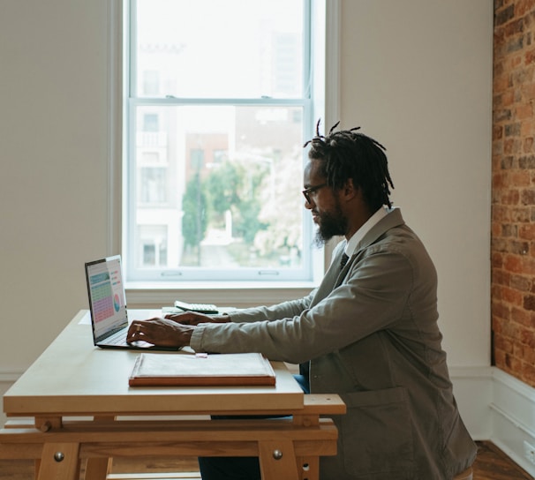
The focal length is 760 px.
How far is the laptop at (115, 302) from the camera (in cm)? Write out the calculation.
Edges: (85, 263), (177, 349)
Real size ≈ 39.5 cm
Apparent size = √((177 - 85)² + (349 - 263)²) = 126 px
Depth = focal length · real size / apparent size = 760 · 39.5 / 126 = 238.3 cm
